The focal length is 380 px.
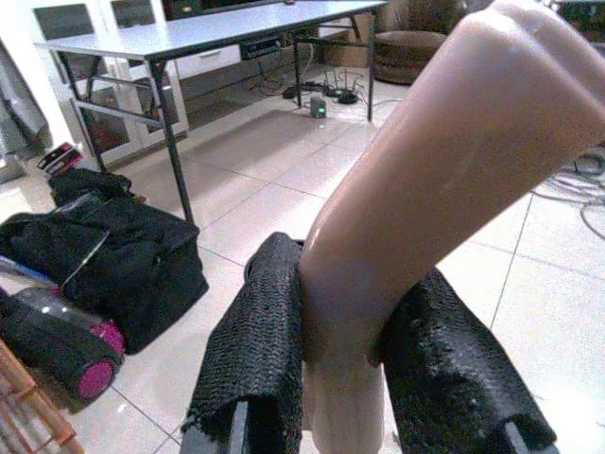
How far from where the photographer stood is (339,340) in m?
0.076

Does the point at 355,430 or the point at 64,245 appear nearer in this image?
the point at 355,430

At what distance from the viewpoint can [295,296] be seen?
71 millimetres

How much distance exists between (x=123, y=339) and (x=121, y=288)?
0.144 metres

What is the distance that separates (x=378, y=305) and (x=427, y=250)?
0.56 inches

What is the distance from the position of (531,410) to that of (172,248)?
98.1cm

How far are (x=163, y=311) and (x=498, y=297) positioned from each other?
36.78 inches

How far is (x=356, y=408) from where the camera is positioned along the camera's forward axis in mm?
93

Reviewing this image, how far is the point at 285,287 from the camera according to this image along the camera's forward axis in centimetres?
7.2

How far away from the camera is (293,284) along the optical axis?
0.074 m

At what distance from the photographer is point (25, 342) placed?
0.795m

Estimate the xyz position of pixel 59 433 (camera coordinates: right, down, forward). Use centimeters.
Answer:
(-46.8, 40.2, 74.6)

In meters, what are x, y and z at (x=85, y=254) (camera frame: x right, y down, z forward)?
(-0.492, 0.068, 0.873)

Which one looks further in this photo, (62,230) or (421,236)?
(62,230)

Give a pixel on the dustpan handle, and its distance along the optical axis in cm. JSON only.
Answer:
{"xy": [424, 189], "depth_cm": 5.8}

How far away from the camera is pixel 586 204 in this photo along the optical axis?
1.470 meters

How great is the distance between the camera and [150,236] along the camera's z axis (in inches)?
38.54

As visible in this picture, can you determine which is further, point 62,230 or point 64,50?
point 64,50
